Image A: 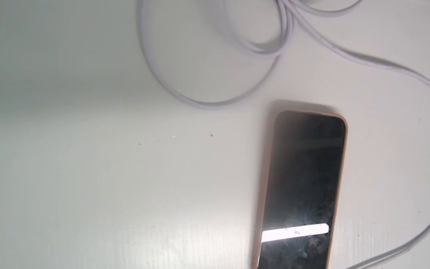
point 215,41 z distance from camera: 22 centimeters
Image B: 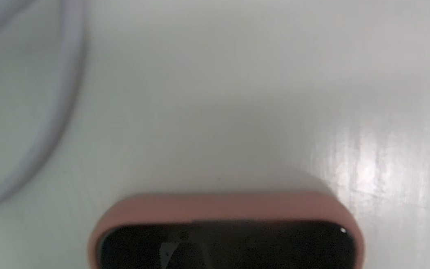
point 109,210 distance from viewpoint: 7 centimeters
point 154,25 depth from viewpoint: 6 centimeters
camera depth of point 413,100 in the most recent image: 7 centimeters
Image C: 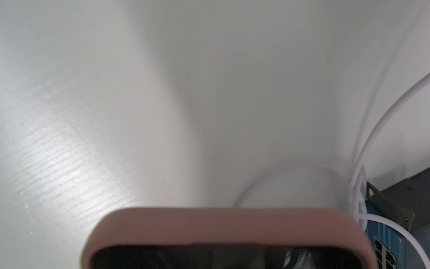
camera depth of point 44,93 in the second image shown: 7 centimeters
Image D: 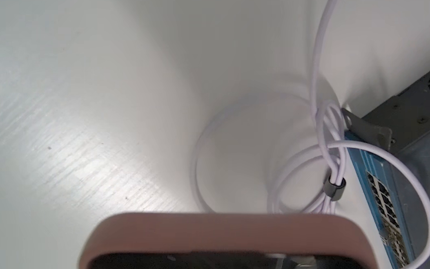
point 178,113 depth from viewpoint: 17 centimeters
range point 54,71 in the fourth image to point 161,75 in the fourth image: 5 centimeters
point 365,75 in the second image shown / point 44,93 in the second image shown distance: 8 centimeters
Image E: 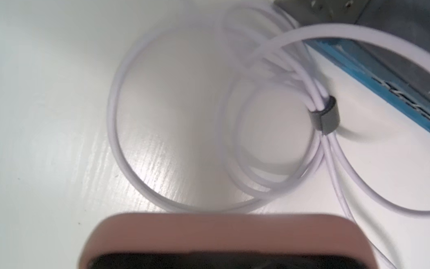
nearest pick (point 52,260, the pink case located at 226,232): The pink case located at 226,232
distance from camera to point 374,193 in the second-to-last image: 22 centimeters
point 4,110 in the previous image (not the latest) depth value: 15 centimeters
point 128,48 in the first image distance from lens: 21 centimeters
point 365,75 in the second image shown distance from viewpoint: 7 centimeters
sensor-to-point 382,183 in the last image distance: 18 centimeters
